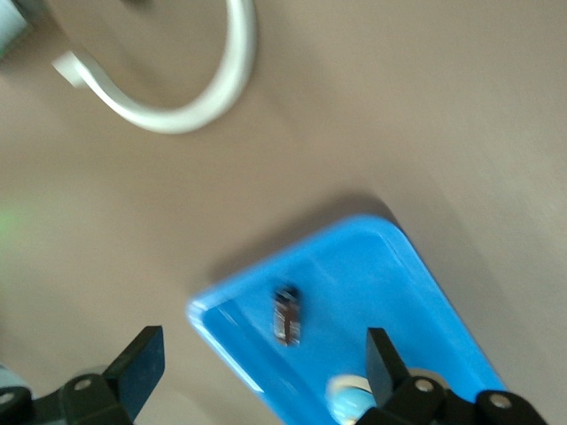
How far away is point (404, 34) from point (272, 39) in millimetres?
99

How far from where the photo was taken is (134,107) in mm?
311

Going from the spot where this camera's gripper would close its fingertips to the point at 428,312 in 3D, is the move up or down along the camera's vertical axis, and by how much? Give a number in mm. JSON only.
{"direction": "down", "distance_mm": 36}

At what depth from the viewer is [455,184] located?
28.6 centimetres

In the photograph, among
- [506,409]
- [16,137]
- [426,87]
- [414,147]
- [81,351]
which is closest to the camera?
[506,409]

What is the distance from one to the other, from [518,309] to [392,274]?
0.396 ft

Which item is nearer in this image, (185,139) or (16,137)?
(185,139)

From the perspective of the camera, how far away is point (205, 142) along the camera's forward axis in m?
0.323

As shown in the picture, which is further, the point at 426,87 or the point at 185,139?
the point at 185,139

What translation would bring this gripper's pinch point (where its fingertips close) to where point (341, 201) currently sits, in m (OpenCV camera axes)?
(0.061, -0.076, 0.152)

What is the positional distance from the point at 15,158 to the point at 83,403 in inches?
15.91

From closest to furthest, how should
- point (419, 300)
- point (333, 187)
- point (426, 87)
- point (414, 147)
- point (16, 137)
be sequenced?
point (426, 87), point (414, 147), point (333, 187), point (419, 300), point (16, 137)

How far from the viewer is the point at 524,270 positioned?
30.5 centimetres

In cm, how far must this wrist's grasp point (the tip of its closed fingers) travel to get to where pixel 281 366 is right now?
29.8

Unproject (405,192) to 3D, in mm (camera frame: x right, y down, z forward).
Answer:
(104, -21, 299)

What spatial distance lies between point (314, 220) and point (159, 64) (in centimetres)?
19.8

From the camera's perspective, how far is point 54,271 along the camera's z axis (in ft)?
1.519

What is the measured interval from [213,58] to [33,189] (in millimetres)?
285

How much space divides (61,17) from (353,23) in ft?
0.836

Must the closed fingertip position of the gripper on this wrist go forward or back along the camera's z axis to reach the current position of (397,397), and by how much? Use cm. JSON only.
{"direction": "back", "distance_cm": 6.5}

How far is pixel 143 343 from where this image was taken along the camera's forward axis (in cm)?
13.1

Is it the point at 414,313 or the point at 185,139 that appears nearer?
the point at 185,139

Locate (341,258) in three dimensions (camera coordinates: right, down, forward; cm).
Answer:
(5.5, 4.2, 34.1)

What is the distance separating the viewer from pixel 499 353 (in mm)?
350

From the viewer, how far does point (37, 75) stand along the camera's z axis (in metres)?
0.333

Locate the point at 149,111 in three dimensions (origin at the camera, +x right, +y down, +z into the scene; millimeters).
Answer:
(-125, -96, 312)

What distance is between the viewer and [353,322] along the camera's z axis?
0.375 m
